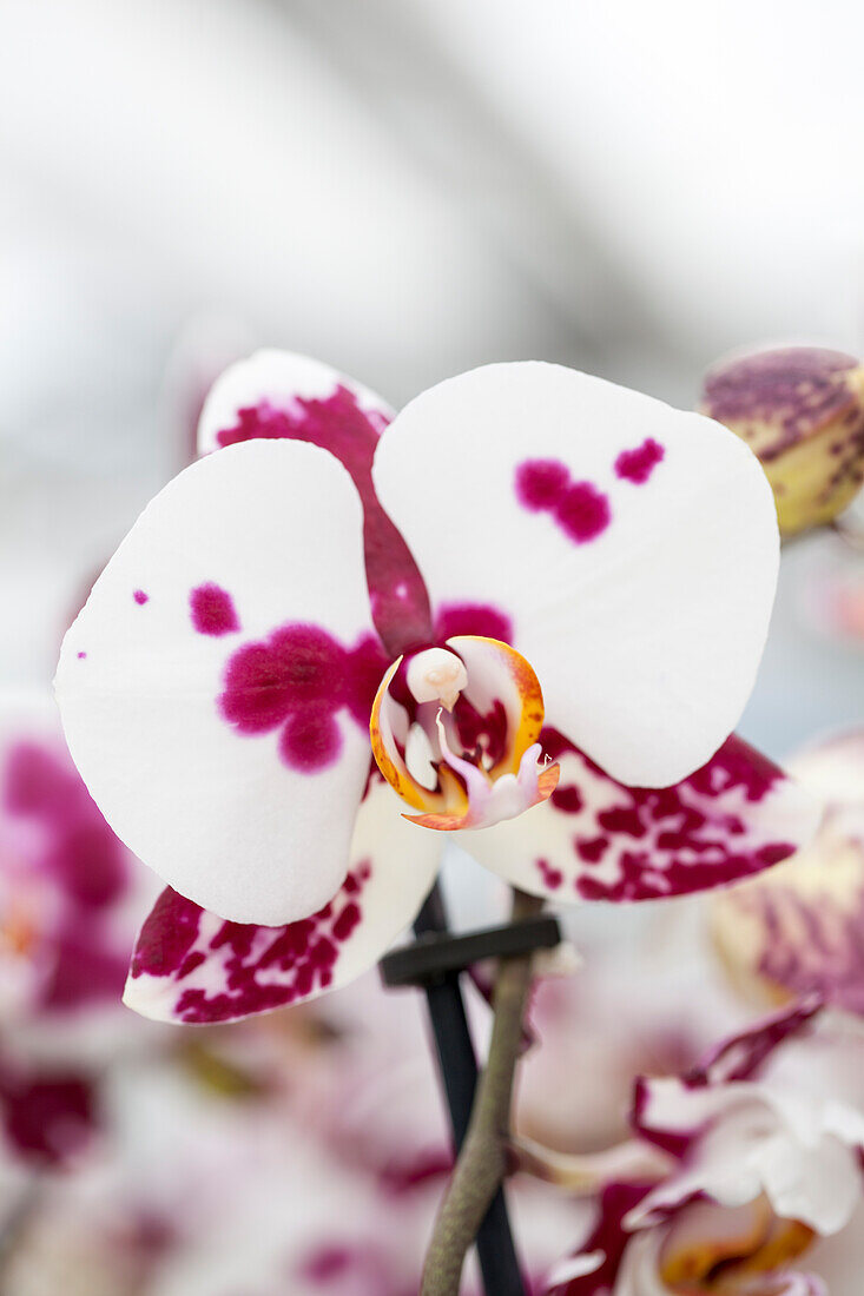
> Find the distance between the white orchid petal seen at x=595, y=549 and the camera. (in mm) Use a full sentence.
Looking through the camera, the white orchid petal seen at x=595, y=549 is about 230 millimeters away.
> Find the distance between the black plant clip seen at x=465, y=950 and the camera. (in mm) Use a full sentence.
Looking through the camera, the black plant clip seen at x=465, y=950 is about 250 millimeters away.
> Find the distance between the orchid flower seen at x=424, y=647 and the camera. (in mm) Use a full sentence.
Looking through the camera, the orchid flower seen at x=424, y=647 is about 235 millimeters away.
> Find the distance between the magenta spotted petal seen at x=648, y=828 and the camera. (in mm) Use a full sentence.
Looking through the camera, the magenta spotted petal seen at x=648, y=828 is about 245 millimeters away.
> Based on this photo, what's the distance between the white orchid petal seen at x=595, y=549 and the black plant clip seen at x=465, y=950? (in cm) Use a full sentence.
In the real scene, the white orchid petal seen at x=595, y=549 and the black plant clip seen at x=465, y=950 are separated by 5.7 centimeters, point to point.
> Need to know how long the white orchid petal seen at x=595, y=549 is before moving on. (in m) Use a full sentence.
Along its longest axis, the white orchid petal seen at x=595, y=549 measures 0.053 meters.
